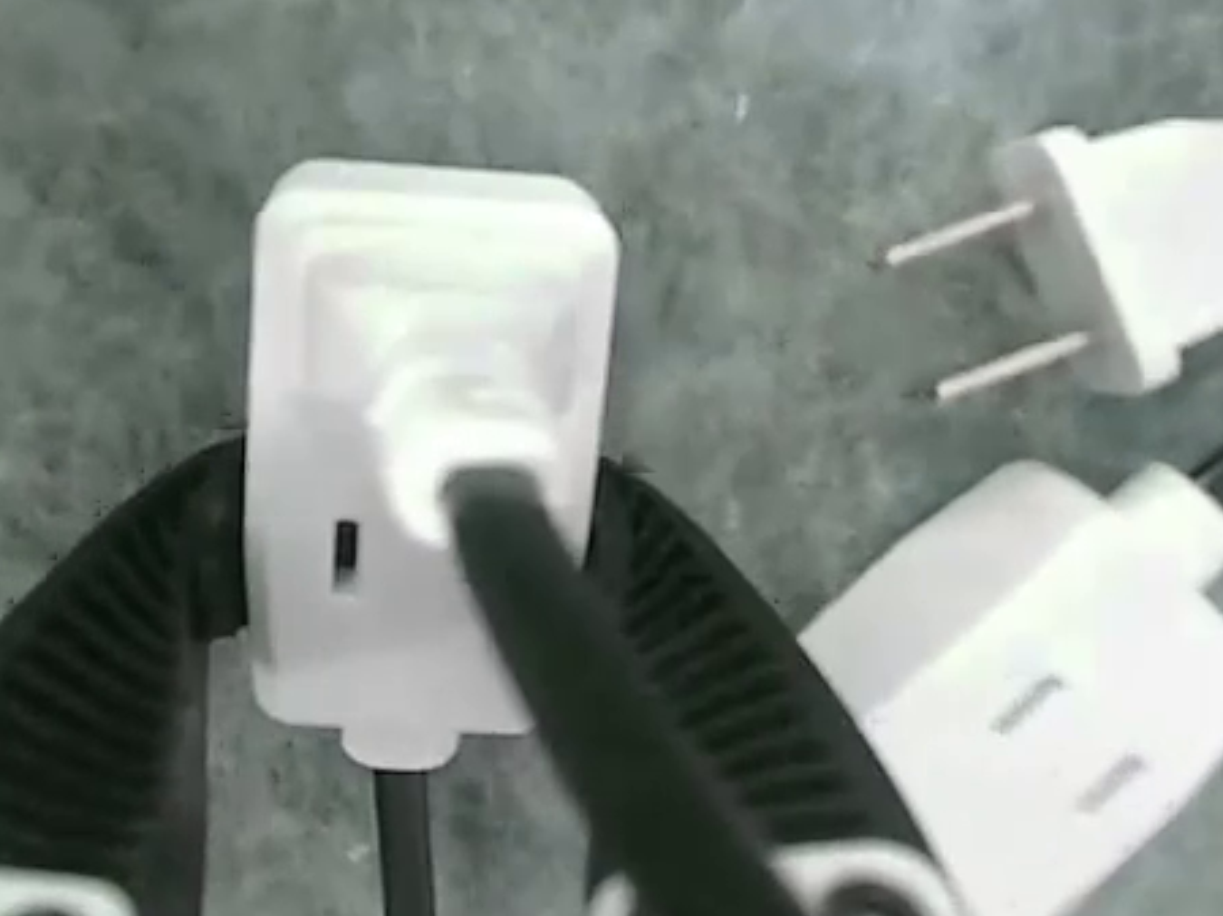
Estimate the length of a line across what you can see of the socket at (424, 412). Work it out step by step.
True size ≈ 5.9 cm
Endpoints: (400, 765), (441, 168)
Apparent size = √((441 − 400)² + (765 − 168)²) = 598 px
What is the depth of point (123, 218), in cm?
13.7
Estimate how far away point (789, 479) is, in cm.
14.1
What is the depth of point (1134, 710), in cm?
13.9
